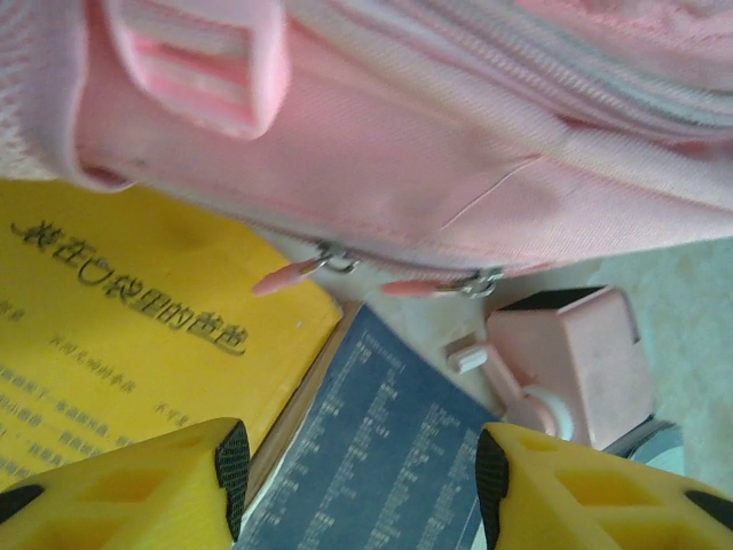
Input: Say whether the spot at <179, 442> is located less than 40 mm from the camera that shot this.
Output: No.
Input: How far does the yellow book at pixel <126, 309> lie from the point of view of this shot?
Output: 159 mm.
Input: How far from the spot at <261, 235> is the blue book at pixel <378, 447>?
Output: 111 mm.
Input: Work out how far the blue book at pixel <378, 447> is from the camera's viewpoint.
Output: 209 mm.
